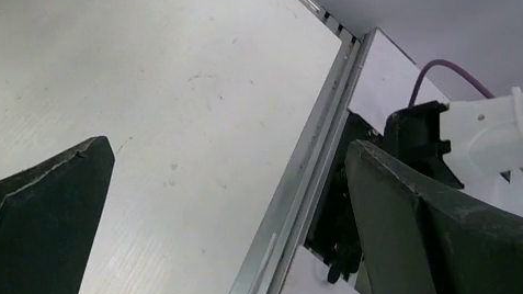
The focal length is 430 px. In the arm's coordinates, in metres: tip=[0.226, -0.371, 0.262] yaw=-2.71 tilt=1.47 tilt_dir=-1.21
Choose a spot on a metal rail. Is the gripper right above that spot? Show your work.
Metal rail: pixel (284, 195)
Going straight down, the gripper lands at: (66, 267)
Error right in the picture: about 0.206 m
Error up in the picture: about 0.096 m
Picture right, in the arm's axes = (cos(yaw), sin(yaw)) = (cos(-2.71), sin(-2.71)) = (-0.908, -0.418)
Picture up, in the arm's axes = (-sin(yaw), cos(yaw)) = (0.418, -0.908)
Move = error right * picture right + error up * picture up = 0.206 * (-0.908, -0.418) + 0.096 * (0.418, -0.908) = (-0.147, -0.173) m
Goal = tip + move = (0.226, -0.371) + (-0.147, -0.173) = (0.079, -0.544) m
Distance to move = sqrt((-0.147)^2 + (-0.173)^2) = 0.227 m
Lined up (within 0.02 m)? 0.227 >= 0.02, so no
